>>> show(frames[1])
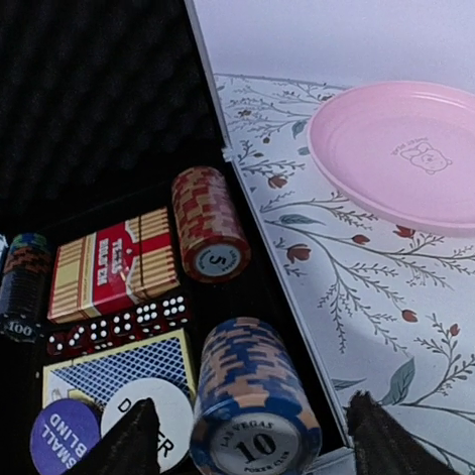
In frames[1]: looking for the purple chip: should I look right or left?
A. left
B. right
A
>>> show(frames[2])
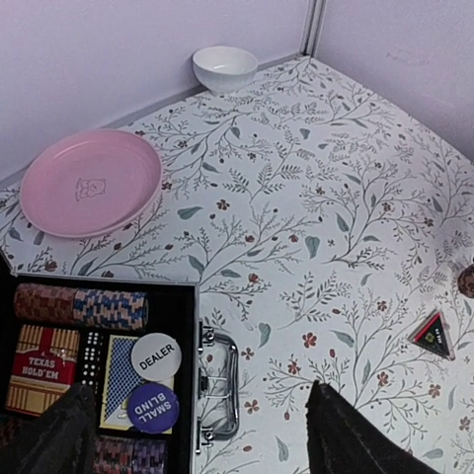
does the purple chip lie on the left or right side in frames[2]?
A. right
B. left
B
